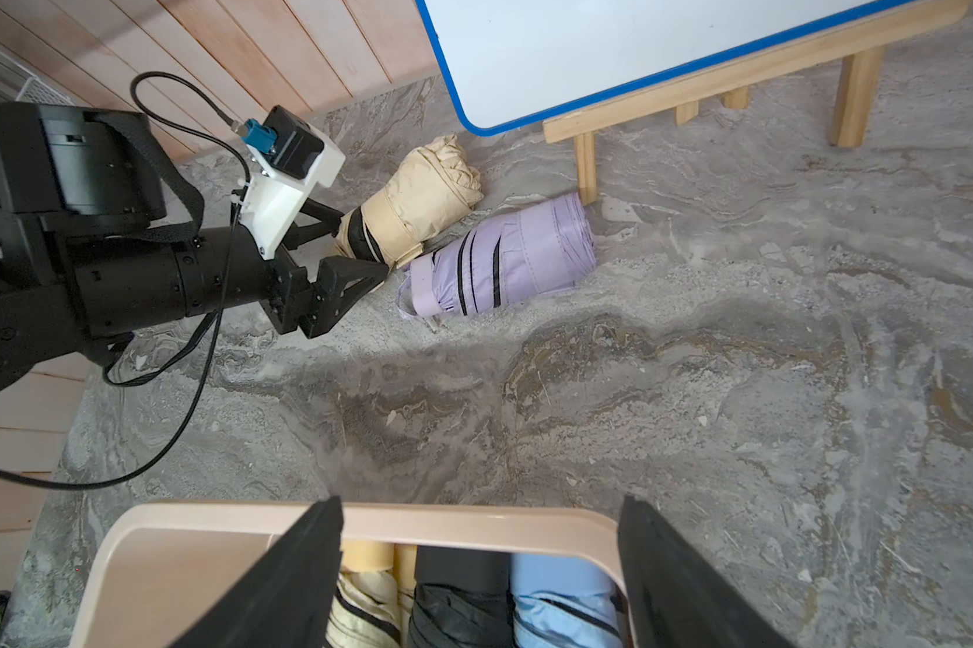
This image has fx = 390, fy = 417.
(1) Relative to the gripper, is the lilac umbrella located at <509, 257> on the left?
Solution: nope
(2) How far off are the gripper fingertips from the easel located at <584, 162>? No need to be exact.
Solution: I'd put it at 28 cm.
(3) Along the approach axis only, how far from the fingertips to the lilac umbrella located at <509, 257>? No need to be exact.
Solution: 23 cm in the pointing direction.
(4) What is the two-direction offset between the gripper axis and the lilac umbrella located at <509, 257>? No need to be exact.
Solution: Move the gripper 2 cm right and 2 cm down.
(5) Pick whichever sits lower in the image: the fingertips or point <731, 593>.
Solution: Point <731, 593> is lower in the image.
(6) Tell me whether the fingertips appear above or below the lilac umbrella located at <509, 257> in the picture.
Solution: The fingertips appear below the lilac umbrella located at <509, 257> in the picture.
